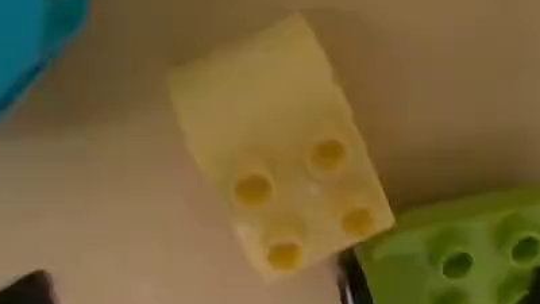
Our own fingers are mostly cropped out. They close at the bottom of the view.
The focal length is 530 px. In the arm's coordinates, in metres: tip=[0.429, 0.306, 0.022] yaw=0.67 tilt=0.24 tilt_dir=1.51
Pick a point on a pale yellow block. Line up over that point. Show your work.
Pale yellow block: at (263, 114)
Going straight down, the gripper lands at: (280, 244)
Error right in the picture ≈ -0.003 m
Error up in the picture ≈ 0.028 m
Picture right, in the arm's axes = (cos(yaw), sin(yaw)) = (cos(0.67), sin(0.67)) = (0.784, 0.621)
Picture up, in the arm's axes = (-sin(yaw), cos(yaw)) = (-0.621, 0.784)
Move = error right × picture right + error up × picture up = -0.003 × (0.784, 0.621) + 0.028 × (-0.621, 0.784) = (-0.020, 0.020) m
New position = tip + move = (0.429, 0.306) + (-0.020, 0.020) = (0.409, 0.326) m
Length of the move = √((-0.020)² + 0.020²) = 0.028 m
Lined up to begin with (within 0.02 m)? 0.028 ≥ 0.02, so no
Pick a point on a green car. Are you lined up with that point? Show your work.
Green car: at (435, 287)
Going straight down, the gripper lands at: (280, 244)
Error right in the picture ≈ 0.035 m
Error up in the picture ≈ -0.015 m
Picture right, in the arm's axes = (cos(yaw), sin(yaw)) = (cos(0.67), sin(0.67)) = (0.784, 0.621)
Picture up, in the arm's axes = (-sin(yaw), cos(yaw)) = (-0.621, 0.784)
Move = error right × picture right + error up × picture up = 0.035 × (0.784, 0.621) + (-0.015) × (-0.621, 0.784) = (0.037, 0.010) m
New position = tip + move = (0.429, 0.306) + (0.037, 0.010) = (0.466, 0.316) m
Length of the move = √(0.037² + 0.010²) = 0.038 m
Lined up (within 0.02 m)? 0.038 ≥ 0.02, so no
